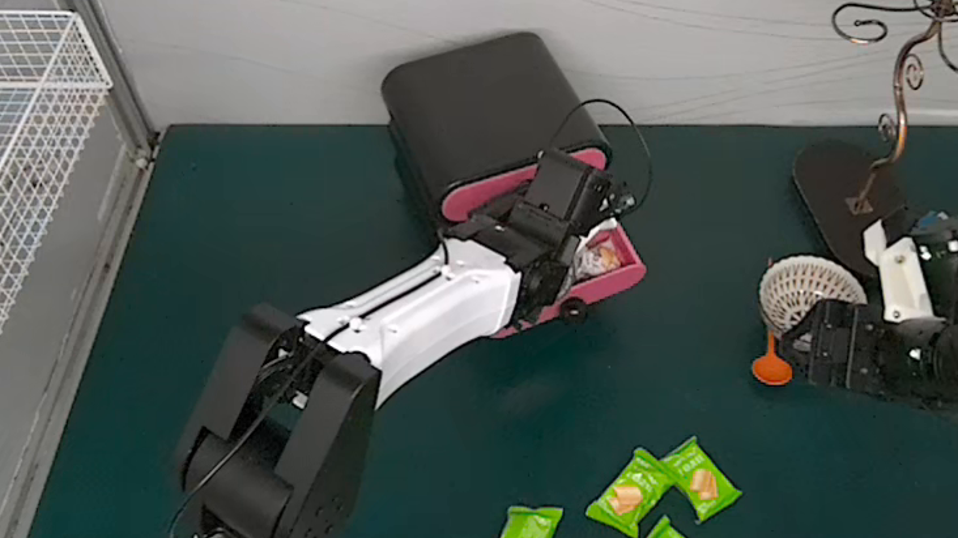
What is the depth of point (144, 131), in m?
1.252
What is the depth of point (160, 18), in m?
1.142
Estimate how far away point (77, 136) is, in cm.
78.4
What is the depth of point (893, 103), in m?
1.018
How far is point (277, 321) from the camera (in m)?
0.556
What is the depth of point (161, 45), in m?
1.175
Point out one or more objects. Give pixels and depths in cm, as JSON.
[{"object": "green cookie packet", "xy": [527, 536], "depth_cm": 87.4}, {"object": "black metal jewelry stand", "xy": [946, 3], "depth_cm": 90.5}]
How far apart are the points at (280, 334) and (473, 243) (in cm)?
19.4
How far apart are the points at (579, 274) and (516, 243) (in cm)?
25.8
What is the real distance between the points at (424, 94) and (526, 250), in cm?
40.8
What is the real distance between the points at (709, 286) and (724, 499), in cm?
22.1
